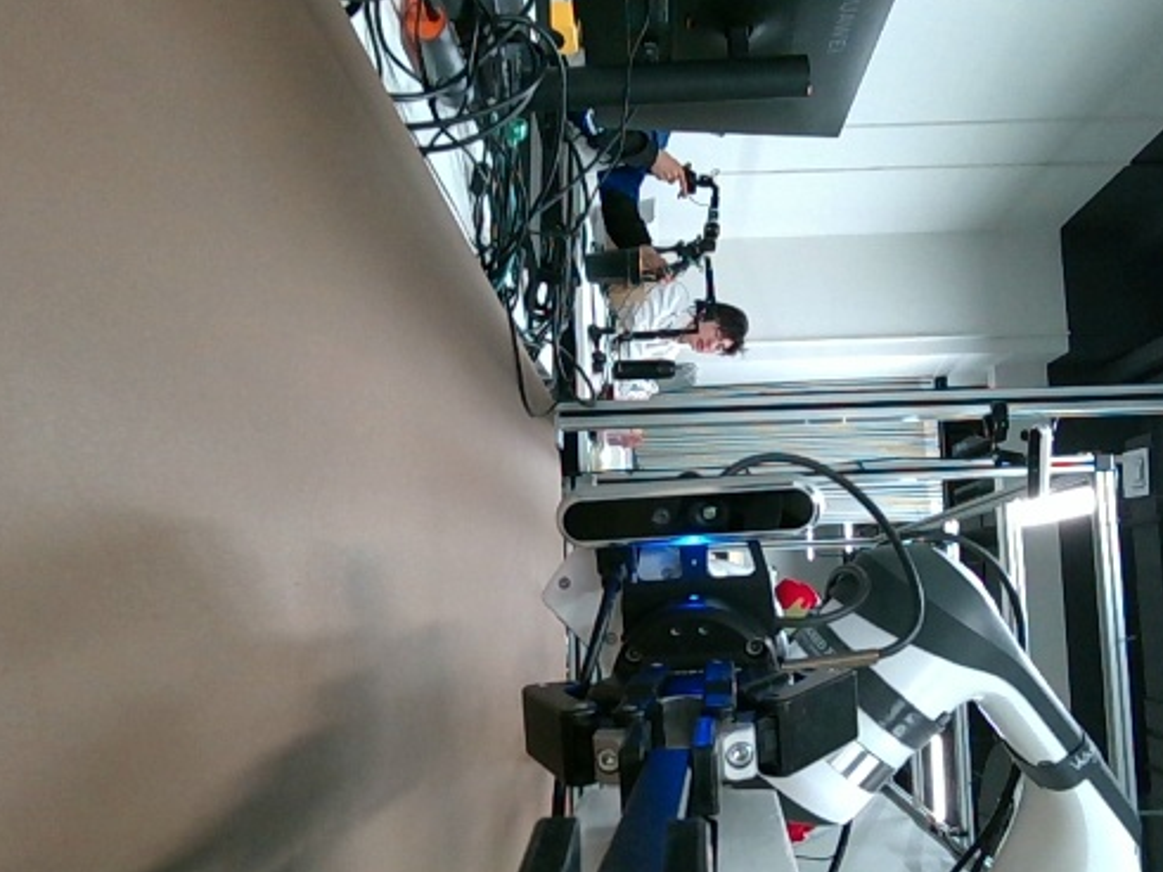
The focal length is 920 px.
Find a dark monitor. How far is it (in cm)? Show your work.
Position in the image: (707, 10)
Edge pixels: (583, 40), (875, 40)
Span in the image = 875 - 583 = 292 px
Physical span ≈ 30.0 cm
Distance = focal length * physical span / span in the image = 920 * 30.0 / 292 = 94.5 cm
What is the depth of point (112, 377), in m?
0.284
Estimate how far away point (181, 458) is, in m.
0.324
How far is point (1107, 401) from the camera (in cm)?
140.4
